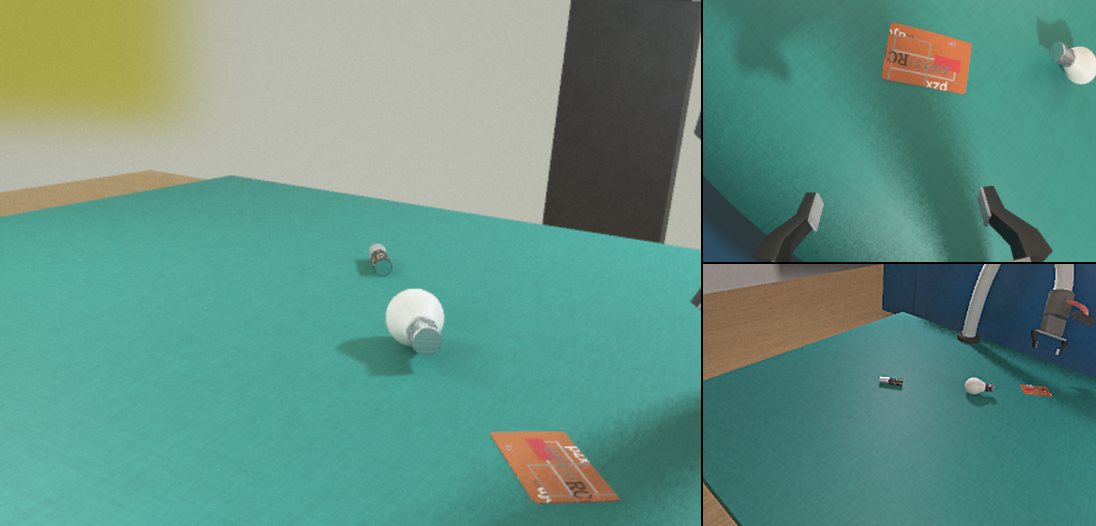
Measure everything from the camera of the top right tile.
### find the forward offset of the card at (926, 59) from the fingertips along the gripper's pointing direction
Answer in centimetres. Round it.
13 centimetres along the approach axis.

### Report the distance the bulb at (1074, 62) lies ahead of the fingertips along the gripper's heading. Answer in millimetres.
That'd be 147 millimetres.

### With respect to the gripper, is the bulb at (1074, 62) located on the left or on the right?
I'm going with right.

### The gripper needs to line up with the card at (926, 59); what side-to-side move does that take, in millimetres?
25 millimetres right, approximately.

